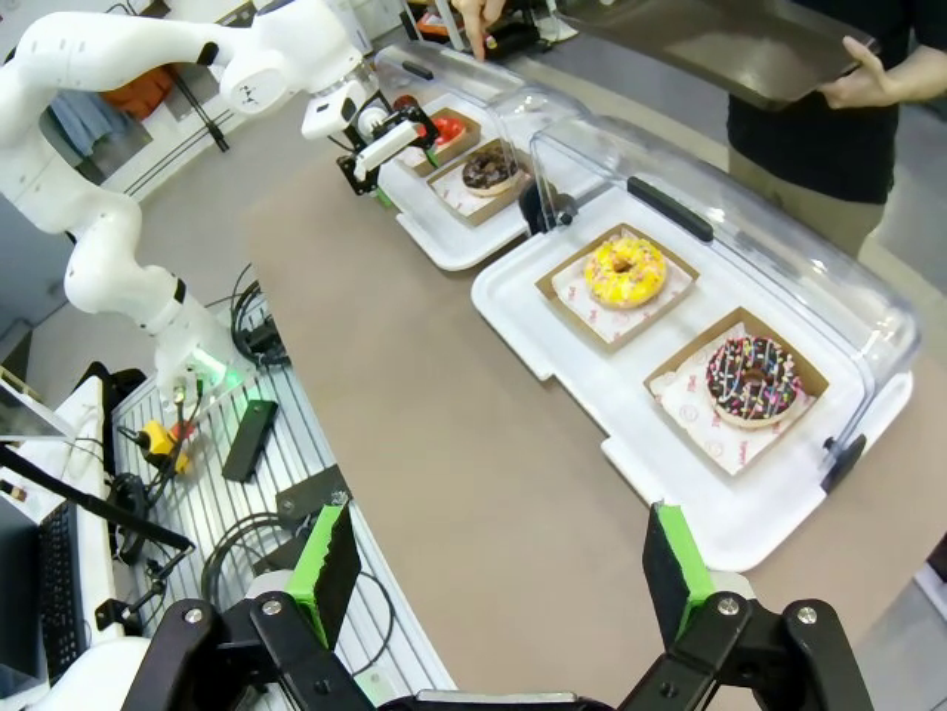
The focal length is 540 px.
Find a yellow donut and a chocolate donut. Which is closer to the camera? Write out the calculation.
Yellow donut: at (626, 270), depth ≈ 58.8 cm
Chocolate donut: at (755, 385), depth ≈ 45.5 cm
Depths: 45.5 < 58.8
Closer to the camera: chocolate donut
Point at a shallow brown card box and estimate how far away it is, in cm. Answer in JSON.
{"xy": [543, 285], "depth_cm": 61.6}
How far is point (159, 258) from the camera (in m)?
2.867
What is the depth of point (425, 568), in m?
0.504
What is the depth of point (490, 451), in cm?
55.3
